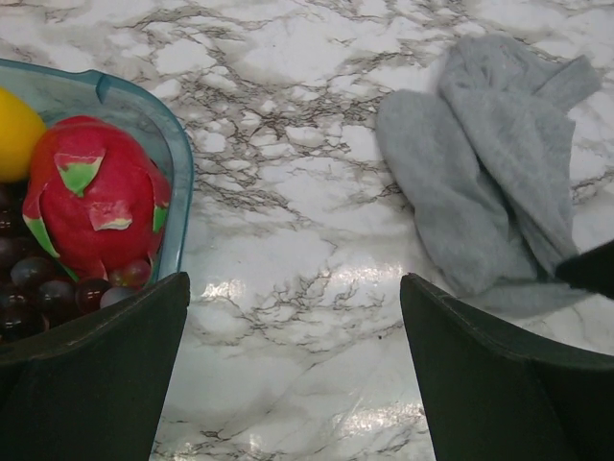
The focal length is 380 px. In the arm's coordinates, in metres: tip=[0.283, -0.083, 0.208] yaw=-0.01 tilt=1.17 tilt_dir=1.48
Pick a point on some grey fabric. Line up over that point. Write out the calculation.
Grey fabric: pixel (476, 154)
Spot straight below the gripper: (260, 317)
Offset right in the picture: about 0.217 m
Offset up in the picture: about 0.170 m
Picture right, in the arm's axes = (cos(yaw), sin(yaw)) = (cos(-0.01), sin(-0.01)) = (1.000, -0.010)
Picture up, in the arm's axes = (-sin(yaw), cos(yaw)) = (0.010, 1.000)
Move = offset right * picture right + offset up * picture up = 0.217 * (1.000, -0.010) + 0.170 * (0.010, 1.000) = (0.219, 0.168) m
Goal = tip + move = (0.283, -0.083) + (0.219, 0.168) = (0.502, 0.085) m
Distance to move = sqrt(0.219^2 + 0.168^2) = 0.276 m
Lined up before the move (within 0.02 m)? 0.276 >= 0.02, so no
